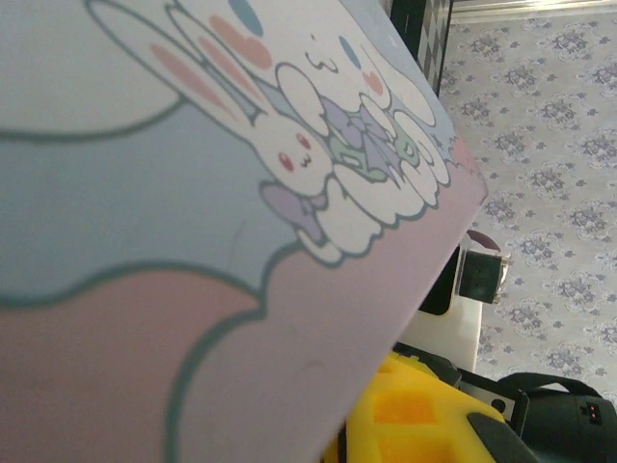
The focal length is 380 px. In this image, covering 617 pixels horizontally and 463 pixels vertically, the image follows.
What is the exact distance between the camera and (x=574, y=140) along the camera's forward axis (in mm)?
612

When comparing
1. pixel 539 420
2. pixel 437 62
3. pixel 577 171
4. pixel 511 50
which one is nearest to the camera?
pixel 539 420

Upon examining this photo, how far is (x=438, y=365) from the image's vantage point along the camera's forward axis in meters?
0.157

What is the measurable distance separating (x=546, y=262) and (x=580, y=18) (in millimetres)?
407

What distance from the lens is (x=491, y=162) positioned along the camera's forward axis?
661 mm

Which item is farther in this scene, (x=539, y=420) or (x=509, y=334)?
(x=509, y=334)

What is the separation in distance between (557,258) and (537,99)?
26.9 centimetres

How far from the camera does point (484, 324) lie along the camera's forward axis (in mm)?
647

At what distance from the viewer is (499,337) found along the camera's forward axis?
2.090 feet

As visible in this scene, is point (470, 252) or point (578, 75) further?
point (578, 75)

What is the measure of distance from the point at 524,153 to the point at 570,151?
0.066 m

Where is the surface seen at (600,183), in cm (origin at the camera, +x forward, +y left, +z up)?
(59.5, -45.7, 7.7)

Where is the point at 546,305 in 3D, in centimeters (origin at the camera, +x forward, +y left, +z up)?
(61.3, -38.1, -12.0)

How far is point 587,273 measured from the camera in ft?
1.949

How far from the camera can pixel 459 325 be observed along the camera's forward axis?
18.4 centimetres

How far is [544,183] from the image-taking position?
626mm

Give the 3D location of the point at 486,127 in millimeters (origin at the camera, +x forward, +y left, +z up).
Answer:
(667, -307, 185)

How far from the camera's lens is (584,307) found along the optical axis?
593 millimetres

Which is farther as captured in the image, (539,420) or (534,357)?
(534,357)

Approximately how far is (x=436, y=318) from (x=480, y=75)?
635mm

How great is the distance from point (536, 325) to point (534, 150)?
292mm

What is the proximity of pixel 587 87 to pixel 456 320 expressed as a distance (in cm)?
63.3

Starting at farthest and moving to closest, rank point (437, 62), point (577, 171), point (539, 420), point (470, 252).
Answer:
point (577, 171) > point (437, 62) > point (539, 420) > point (470, 252)
